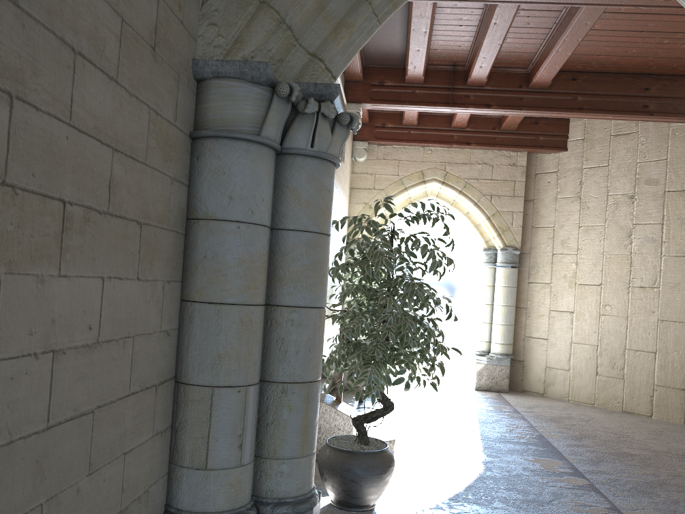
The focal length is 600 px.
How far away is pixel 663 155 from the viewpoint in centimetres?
640

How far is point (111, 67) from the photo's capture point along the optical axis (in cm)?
125

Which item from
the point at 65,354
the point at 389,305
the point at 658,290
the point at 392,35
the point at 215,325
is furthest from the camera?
the point at 658,290

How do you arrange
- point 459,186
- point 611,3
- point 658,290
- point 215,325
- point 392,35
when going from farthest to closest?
point 459,186
point 658,290
point 392,35
point 611,3
point 215,325

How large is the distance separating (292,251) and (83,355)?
0.77 metres

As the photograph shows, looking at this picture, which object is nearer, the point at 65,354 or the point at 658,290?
the point at 65,354

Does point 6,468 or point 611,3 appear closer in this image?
point 6,468

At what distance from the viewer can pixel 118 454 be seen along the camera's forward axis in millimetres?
1373

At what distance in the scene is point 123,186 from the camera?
4.36 feet

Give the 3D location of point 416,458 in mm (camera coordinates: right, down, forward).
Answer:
(507, 1375, 4060)

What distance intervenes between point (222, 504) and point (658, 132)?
6.38m

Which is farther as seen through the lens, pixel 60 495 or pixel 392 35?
pixel 392 35

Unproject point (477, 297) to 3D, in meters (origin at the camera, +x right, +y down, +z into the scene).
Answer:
(2.06, 0.62, 9.20)

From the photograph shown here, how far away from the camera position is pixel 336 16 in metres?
1.89

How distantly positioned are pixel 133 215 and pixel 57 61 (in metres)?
0.41

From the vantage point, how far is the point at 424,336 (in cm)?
315

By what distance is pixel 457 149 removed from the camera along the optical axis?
7482mm

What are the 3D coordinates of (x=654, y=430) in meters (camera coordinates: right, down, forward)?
(2.92, 1.62, 5.57)

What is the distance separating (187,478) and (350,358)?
59.2 inches

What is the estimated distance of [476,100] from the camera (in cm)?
588

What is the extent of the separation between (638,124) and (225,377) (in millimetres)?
6347

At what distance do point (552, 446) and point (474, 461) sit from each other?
94 cm

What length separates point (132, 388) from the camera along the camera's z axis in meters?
1.43
